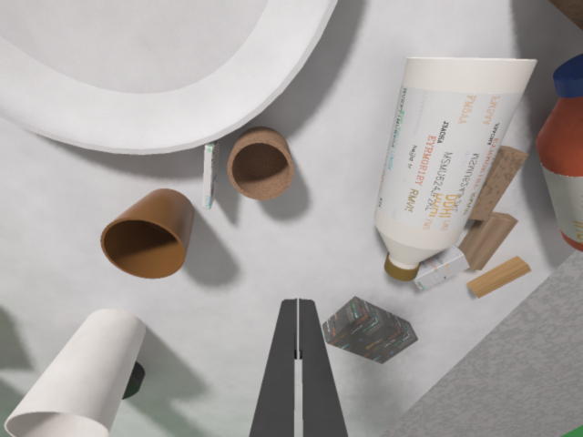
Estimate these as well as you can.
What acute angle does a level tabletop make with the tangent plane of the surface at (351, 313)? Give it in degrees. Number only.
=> 90
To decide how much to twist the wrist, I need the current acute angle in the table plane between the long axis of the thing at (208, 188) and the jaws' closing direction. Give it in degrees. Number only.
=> 77
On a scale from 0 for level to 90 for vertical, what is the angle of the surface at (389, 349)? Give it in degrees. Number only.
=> 0
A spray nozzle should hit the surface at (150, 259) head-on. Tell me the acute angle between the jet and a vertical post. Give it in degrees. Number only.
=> 84
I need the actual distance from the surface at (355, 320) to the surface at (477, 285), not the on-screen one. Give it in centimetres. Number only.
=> 15.1
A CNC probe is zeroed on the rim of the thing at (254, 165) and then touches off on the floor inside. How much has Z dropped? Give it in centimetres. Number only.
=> 3.3
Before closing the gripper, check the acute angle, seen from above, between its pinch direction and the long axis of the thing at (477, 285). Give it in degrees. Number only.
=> 42
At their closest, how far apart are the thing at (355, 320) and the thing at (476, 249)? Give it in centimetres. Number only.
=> 10.0
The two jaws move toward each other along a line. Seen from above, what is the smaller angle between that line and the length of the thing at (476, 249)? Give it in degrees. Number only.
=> 79
